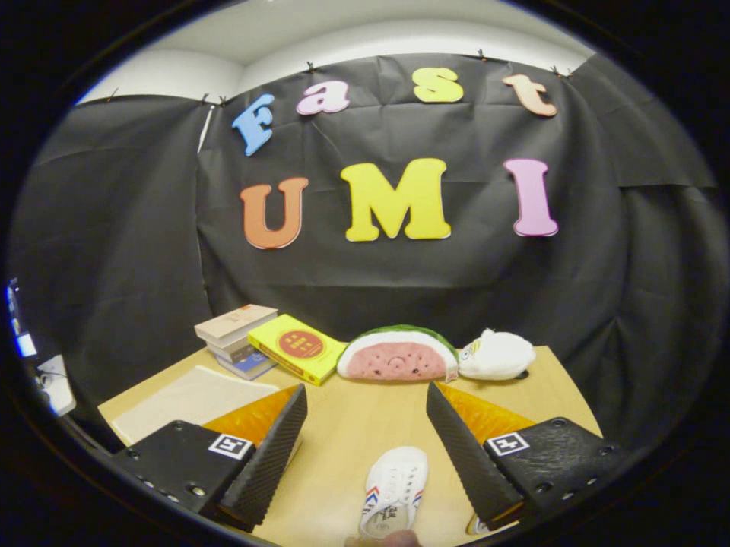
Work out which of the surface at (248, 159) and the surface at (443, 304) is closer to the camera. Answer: the surface at (443, 304)
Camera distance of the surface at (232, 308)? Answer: 102.6 centimetres
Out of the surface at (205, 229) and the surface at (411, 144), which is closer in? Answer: the surface at (411, 144)
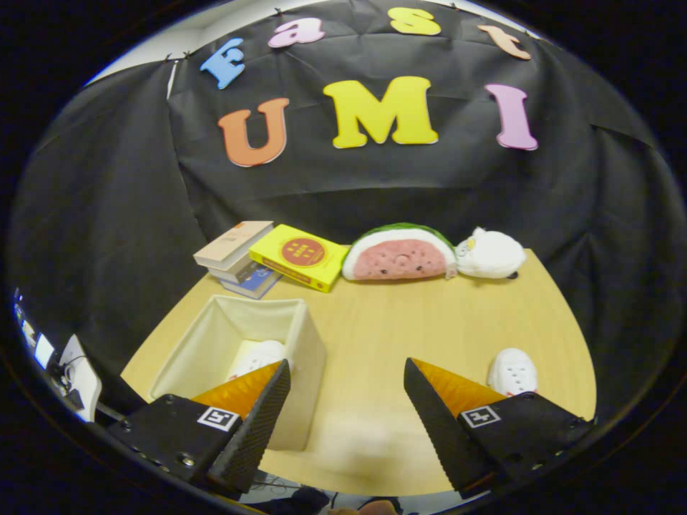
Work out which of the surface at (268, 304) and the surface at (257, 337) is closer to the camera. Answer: the surface at (268, 304)
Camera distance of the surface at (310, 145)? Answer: 72.9 centimetres
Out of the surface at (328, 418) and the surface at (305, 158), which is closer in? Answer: the surface at (328, 418)
